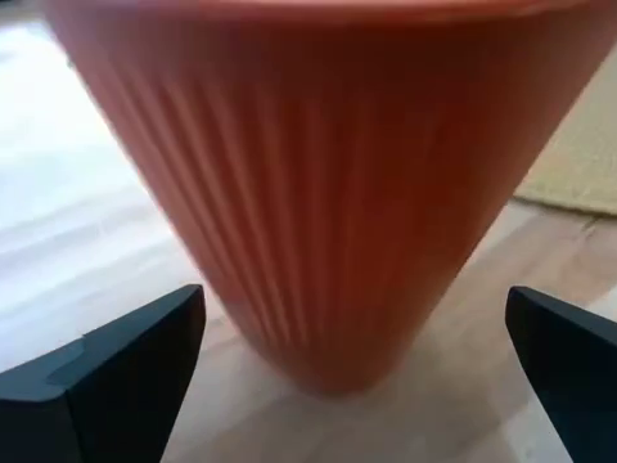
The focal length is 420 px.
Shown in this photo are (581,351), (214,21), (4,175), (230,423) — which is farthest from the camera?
(4,175)

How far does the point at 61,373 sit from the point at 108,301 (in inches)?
2.71

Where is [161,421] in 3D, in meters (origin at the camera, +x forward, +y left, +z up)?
(0.085, 0.030, -0.039)

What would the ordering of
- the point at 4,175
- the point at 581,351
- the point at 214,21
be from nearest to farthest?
the point at 214,21, the point at 581,351, the point at 4,175

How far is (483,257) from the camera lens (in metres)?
0.139

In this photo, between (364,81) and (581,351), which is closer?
(364,81)

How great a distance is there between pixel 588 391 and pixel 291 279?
61 millimetres

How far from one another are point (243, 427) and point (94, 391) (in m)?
0.052

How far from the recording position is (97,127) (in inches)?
6.80

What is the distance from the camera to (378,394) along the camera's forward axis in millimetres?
112

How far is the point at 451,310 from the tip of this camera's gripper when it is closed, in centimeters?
3.5

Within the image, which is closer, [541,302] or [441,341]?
[541,302]

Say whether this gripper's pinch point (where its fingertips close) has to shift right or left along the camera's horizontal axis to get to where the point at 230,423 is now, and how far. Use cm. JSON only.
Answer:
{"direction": "left", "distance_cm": 3.5}

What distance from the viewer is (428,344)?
0.395 ft

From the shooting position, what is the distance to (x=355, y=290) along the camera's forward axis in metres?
0.074

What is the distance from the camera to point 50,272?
13.2 centimetres

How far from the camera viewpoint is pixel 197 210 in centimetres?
6.7

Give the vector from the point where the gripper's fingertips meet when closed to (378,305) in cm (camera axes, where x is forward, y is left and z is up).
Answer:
(-2.9, 0.1, 0.6)

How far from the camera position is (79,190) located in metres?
0.152

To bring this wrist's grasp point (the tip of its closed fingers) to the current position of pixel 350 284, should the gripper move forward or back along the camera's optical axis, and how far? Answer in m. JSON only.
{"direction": "back", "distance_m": 0.036}

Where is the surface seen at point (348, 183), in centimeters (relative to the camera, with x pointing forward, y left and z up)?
(5.4, -0.5, 0.6)

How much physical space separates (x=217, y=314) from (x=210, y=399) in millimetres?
25

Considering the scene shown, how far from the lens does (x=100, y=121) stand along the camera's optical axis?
17.5 centimetres

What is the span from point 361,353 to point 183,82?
0.070 m

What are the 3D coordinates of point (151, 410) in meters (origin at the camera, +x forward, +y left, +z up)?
(0.081, 0.030, -0.035)

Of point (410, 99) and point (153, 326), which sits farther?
point (153, 326)

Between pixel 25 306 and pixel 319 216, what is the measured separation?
0.109 meters
